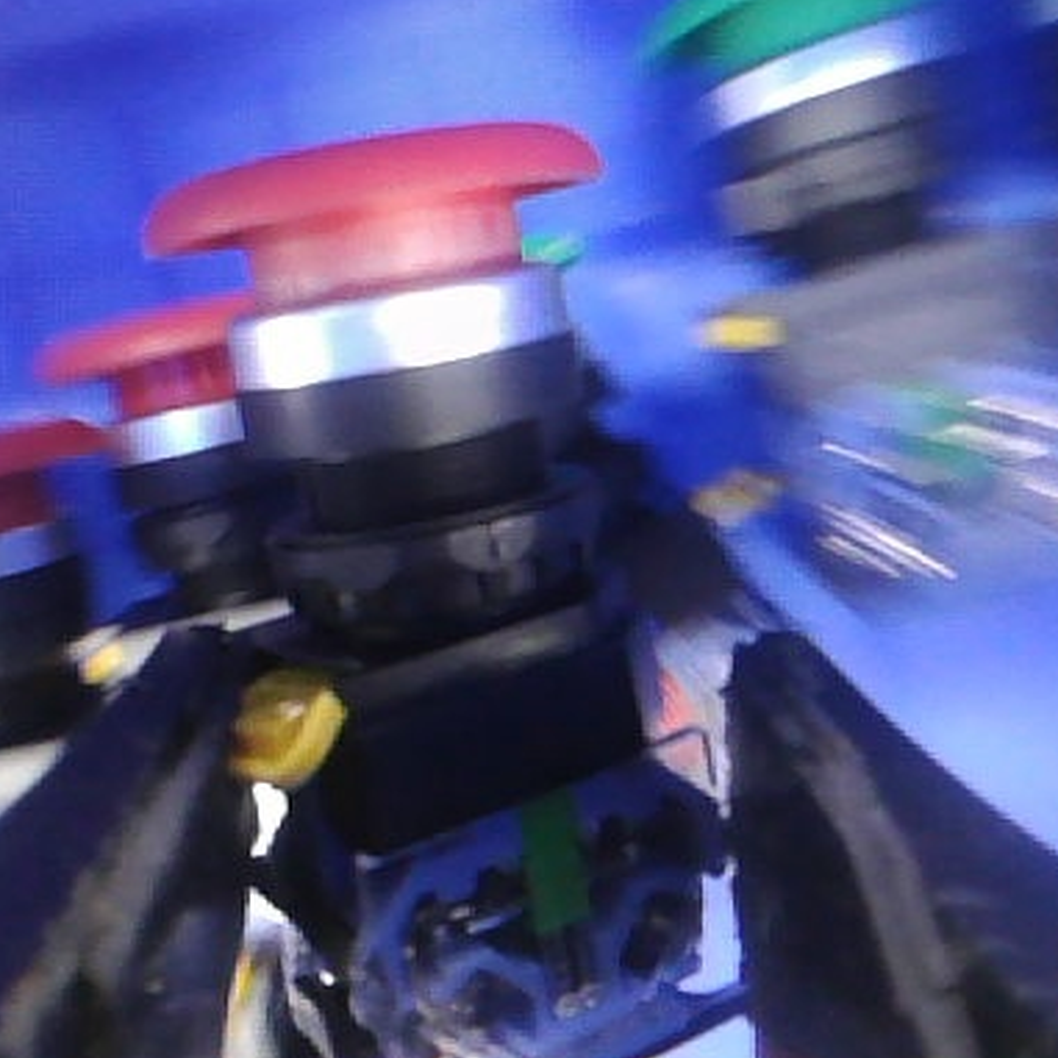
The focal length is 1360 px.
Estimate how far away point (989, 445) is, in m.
0.159
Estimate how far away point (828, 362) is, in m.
0.161
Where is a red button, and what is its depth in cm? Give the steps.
Pixel: (387, 212)
Edge pixels: (155, 255), (598, 174)
Size in the image = sqrt((598 - 155)**2 + (255 - 174)**2) = 450 px
True size ~ 3.8 cm
Distance from the camera = focal length * true size / size in the image = 1360 * 3.8 / 450 = 11.5 cm
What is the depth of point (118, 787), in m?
0.088
